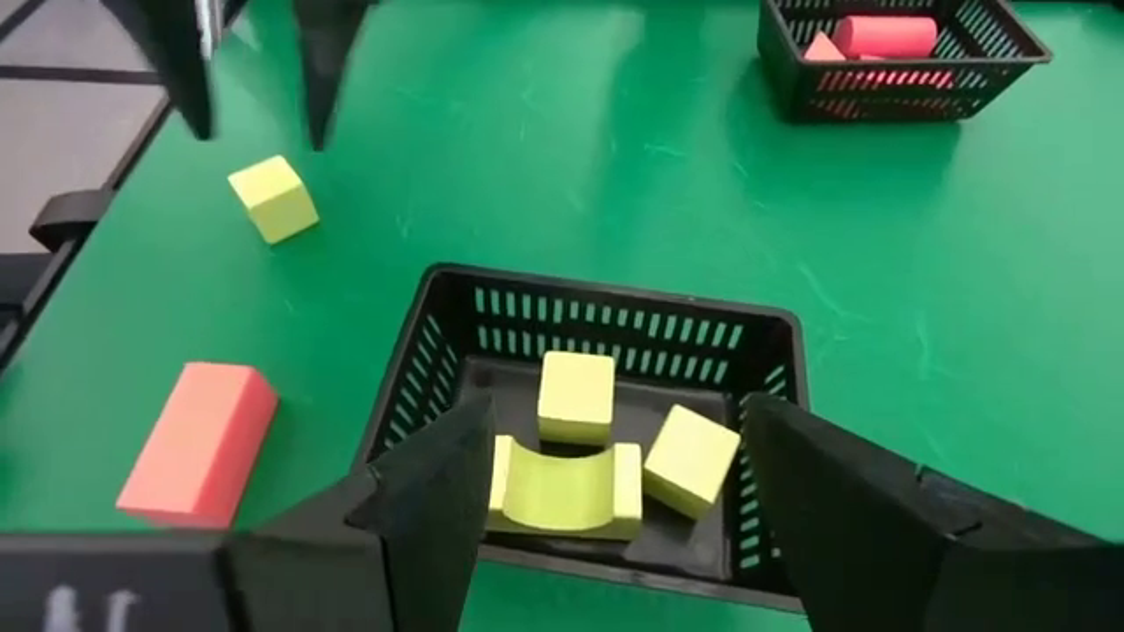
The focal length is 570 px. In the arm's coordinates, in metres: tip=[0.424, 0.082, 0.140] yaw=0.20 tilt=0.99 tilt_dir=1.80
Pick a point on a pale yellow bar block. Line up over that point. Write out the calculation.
Pale yellow bar block: pixel (559, 497)
Going straight down, the gripper lands at: (608, 572)
Offset right in the picture ≈ -0.019 m
Offset up in the picture ≈ 0.024 m
Picture right, in the arm's axes = (cos(yaw), sin(yaw)) = (cos(0.20), sin(0.20)) = (0.980, 0.199)
Picture up, in the arm's axes = (-sin(yaw), cos(yaw)) = (-0.199, 0.980)
Move = offset right * picture right + offset up * picture up = -0.019 * (0.980, 0.199) + 0.024 * (-0.199, 0.980) = (-0.023, 0.020) m
Goal = tip + move = (0.424, 0.082) + (-0.023, 0.020) = (0.401, 0.102) m
Length of the move = sqrt((-0.023)^2 + 0.020^2) = 0.030 m
Lined up before the move (within 0.02 m)? 0.030 >= 0.02, so no
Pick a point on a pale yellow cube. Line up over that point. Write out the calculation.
Pale yellow cube: pixel (267, 183)
Going straight down, the gripper lands at: (608, 572)
Offset right in the picture ≈ -0.170 m
Offset up in the picture ≈ 0.179 m
Picture right, in the arm's axes = (cos(yaw), sin(yaw)) = (cos(0.20), sin(0.20)) = (0.980, 0.199)
Picture up, in the arm's axes = (-sin(yaw), cos(yaw)) = (-0.199, 0.980)
Move = offset right * picture right + offset up * picture up = -0.170 * (0.980, 0.199) + 0.179 * (-0.199, 0.980) = (-0.202, 0.142) m
Goal = tip + move = (0.424, 0.082) + (-0.202, 0.142) = (0.222, 0.224) m
Length of the move = sqrt((-0.202)^2 + 0.142^2) = 0.247 m
Lined up before the move (within 0.02 m)? 0.247 >= 0.02, so no
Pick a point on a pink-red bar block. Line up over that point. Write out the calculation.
Pink-red bar block: pixel (185, 483)
Going straight down, the gripper lands at: (608, 572)
Offset right in the picture ≈ -0.153 m
Offset up in the picture ≈ 0.023 m
Picture right, in the arm's axes = (cos(yaw), sin(yaw)) = (cos(0.20), sin(0.20)) = (0.980, 0.199)
Picture up, in the arm's axes = (-sin(yaw), cos(yaw)) = (-0.199, 0.980)
Move = offset right * picture right + offset up * picture up = -0.153 * (0.980, 0.199) + 0.023 * (-0.199, 0.980) = (-0.155, -0.008) m
Goal = tip + move = (0.424, 0.082) + (-0.155, -0.008) = (0.269, 0.074) m
Length of the move = sqrt((-0.155)^2 + (-0.008)^2) = 0.155 m
Lined up before the move (within 0.02 m)? 0.155 >= 0.02, so no
